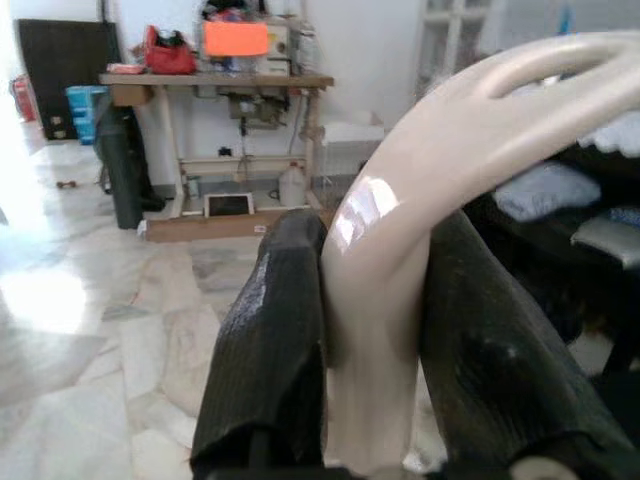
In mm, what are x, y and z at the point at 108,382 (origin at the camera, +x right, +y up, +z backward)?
(-574, -412, -1078)

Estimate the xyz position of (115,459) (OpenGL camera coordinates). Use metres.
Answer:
(-0.456, -0.512, -0.885)

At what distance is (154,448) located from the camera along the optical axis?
911 millimetres

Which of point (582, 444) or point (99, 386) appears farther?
point (99, 386)

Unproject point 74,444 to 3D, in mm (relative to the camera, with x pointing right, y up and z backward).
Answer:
(-565, -494, -915)

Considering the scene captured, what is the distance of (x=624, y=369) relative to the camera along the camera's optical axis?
2.878 feet

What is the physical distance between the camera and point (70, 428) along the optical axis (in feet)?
3.12

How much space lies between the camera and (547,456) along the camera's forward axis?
7.9 centimetres

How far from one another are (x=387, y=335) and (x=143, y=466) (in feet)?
3.37

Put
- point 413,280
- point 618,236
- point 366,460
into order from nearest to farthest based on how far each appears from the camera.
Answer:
point 413,280
point 366,460
point 618,236

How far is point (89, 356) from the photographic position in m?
1.17

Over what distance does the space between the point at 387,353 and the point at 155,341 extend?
1305 millimetres

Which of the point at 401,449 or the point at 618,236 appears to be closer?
the point at 401,449

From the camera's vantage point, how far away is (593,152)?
3.395 feet

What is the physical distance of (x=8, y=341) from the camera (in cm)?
121.4

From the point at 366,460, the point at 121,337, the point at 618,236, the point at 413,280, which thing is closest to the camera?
the point at 413,280

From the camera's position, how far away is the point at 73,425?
95.8 centimetres

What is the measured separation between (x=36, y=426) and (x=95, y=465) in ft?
0.68

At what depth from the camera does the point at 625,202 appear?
1.04m

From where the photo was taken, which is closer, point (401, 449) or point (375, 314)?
point (375, 314)

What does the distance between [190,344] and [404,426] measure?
4.065 feet

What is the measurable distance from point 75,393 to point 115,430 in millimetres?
186
